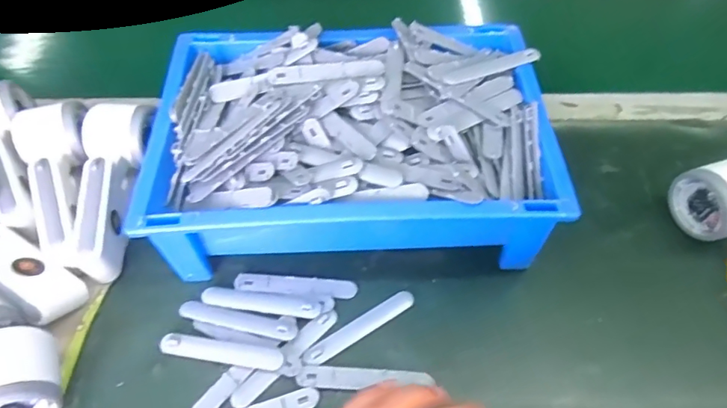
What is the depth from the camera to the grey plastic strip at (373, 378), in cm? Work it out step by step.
Edges: (296, 375), (435, 384)
Real size across the view ≈ 9.8 cm
Size in the image = √((435 − 296)² + (384 − 375)²) = 139 px
Focal length ≈ 510 px
Depth = focal length × real size ÷ size in the image = 510 × 9.8 ÷ 139 = 36.0 cm
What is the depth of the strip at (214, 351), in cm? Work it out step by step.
Edges: (159, 342), (283, 361)
Real size across the view ≈ 9.2 cm
Size in the image = √((283 − 159)² + (361 − 342)²) = 125 px
Depth = focal length × real size ÷ size in the image = 510 × 9.2 ÷ 125 = 37.5 cm
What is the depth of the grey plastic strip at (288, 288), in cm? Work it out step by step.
Edges: (234, 280), (357, 291)
Real size across the view ≈ 9.8 cm
Size in the image = √((357 − 234)² + (291 − 280)²) = 123 px
Depth = focal length × real size ÷ size in the image = 510 × 9.8 ÷ 123 = 40.6 cm
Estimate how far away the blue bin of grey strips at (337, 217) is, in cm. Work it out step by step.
Edges: (125, 217), (580, 206)
Real size across the view ≈ 38.1 cm
Size in the image = √((580 − 125)² + (217 − 206)²) = 455 px
Depth = focal length × real size ÷ size in the image = 510 × 38.1 ÷ 455 = 42.7 cm
